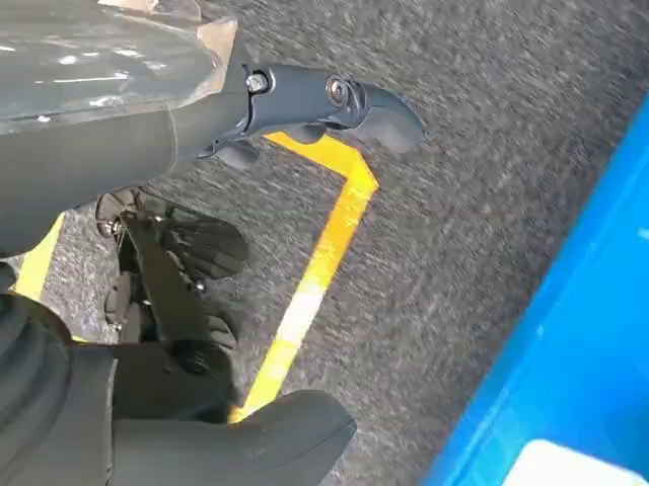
> depth of the point at (317,280)
In centimetres, please. Format: JSON
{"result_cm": 59.5}
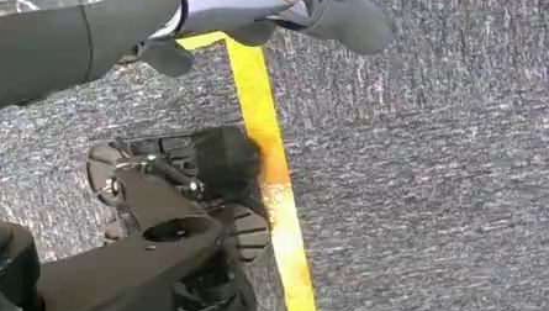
> depth of the point at (322,136)
In centimetres, please. Format: JSON
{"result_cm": 58.9}
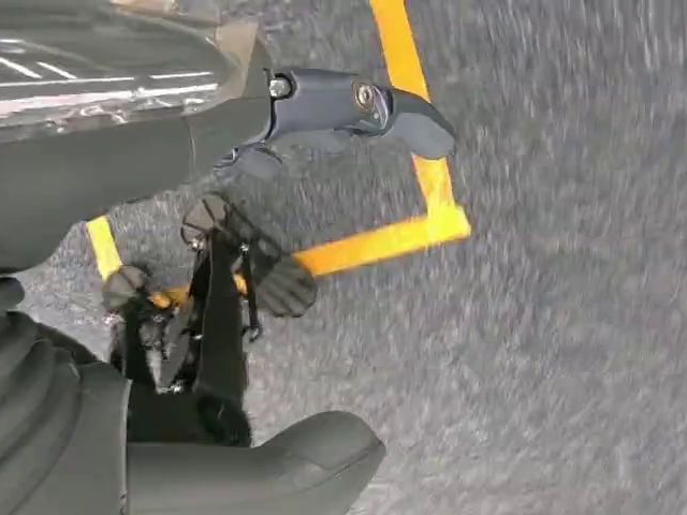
> depth of the point at (443,26)
In centimetres, please. Format: JSON
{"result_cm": 48.5}
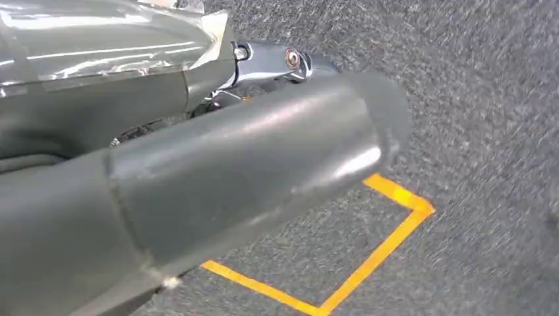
> depth of the point at (407,27)
In centimetres, please. Format: JSON
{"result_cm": 49.1}
